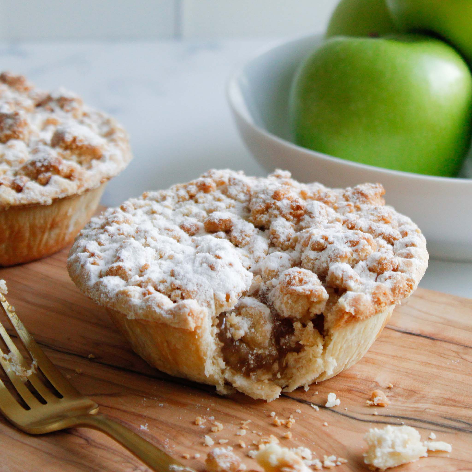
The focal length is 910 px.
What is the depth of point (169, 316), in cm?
27.4
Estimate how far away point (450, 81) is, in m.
0.39
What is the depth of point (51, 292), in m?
0.35
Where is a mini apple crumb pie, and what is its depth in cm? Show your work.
Pixel: (252, 277)
Edges: (73, 277), (422, 274)
Span in the image = √((422 − 73)² + (277 − 274)²) = 349 px
Actual span ≈ 11.2 cm
Depth = focal length × actual span ÷ span in the image = 910 × 11.2 ÷ 349 = 29.2 cm
